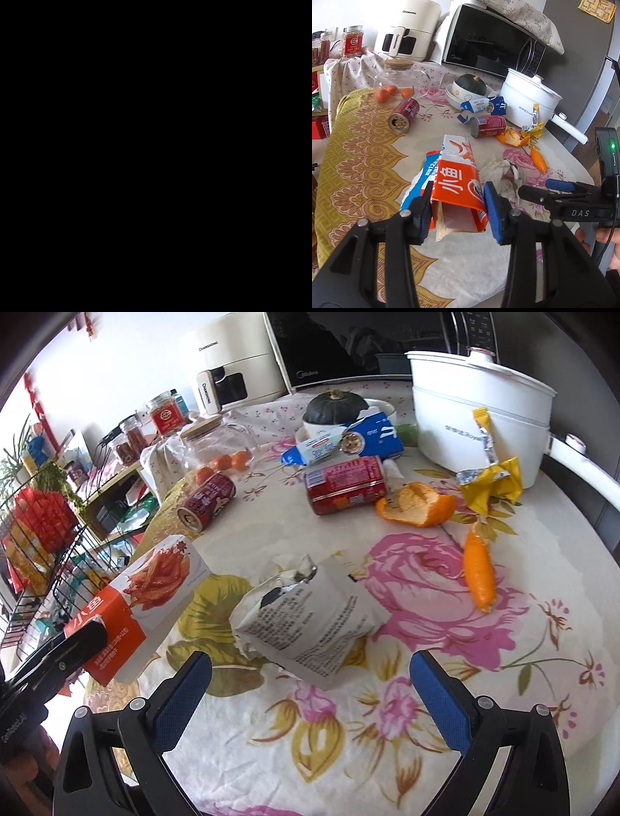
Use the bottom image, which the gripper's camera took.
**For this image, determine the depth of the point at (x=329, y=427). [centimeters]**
27.2cm.

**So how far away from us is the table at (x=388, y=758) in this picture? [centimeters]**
11.7cm.

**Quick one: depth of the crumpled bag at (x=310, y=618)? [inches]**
5.5in.

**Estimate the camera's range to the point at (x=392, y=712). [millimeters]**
135mm.

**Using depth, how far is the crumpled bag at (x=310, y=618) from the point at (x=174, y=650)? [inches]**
6.1in.

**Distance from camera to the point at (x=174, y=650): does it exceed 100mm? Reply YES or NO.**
YES.

